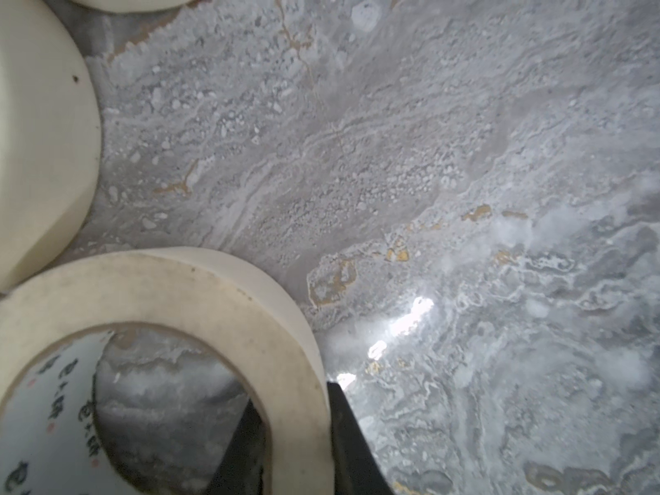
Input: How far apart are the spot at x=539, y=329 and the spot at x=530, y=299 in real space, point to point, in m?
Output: about 0.013 meters
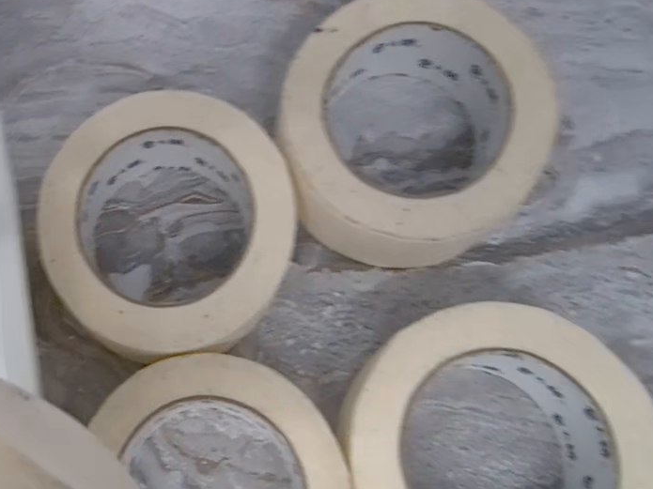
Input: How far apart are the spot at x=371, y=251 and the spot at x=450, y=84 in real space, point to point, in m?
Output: about 0.098 meters
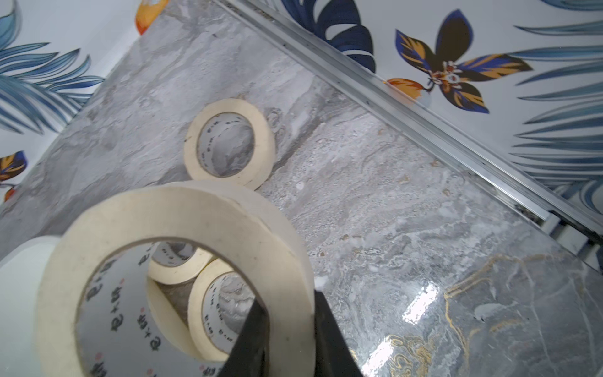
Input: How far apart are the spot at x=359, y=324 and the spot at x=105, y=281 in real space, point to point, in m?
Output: about 0.243 meters
